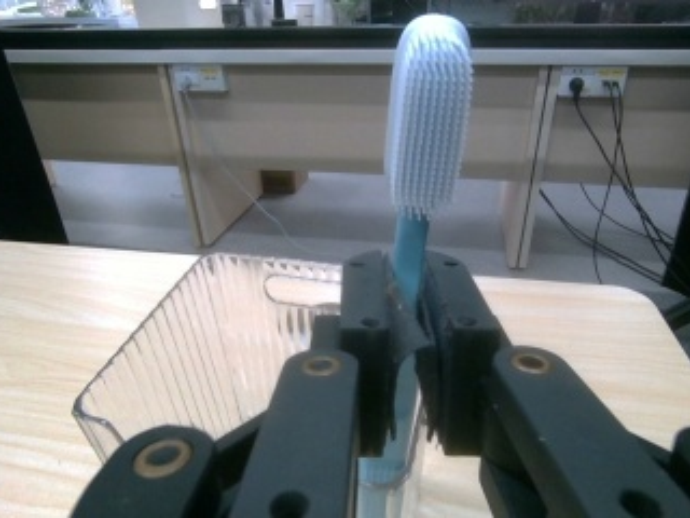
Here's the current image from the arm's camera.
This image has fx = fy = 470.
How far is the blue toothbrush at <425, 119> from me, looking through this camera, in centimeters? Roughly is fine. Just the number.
8
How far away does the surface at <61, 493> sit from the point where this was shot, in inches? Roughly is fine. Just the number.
9
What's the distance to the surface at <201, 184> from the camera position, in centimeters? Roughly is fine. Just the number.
170
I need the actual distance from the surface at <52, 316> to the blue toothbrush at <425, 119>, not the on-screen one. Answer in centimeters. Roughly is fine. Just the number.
39
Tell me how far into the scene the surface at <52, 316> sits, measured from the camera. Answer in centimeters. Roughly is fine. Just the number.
38
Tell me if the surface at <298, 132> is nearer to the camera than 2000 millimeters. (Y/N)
Y.
